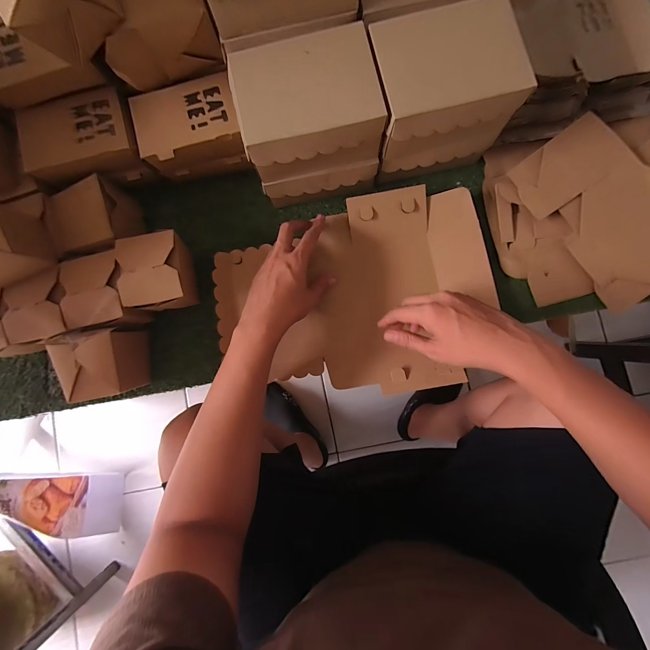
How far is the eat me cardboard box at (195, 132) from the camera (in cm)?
43.9
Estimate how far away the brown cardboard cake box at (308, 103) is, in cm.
38.3
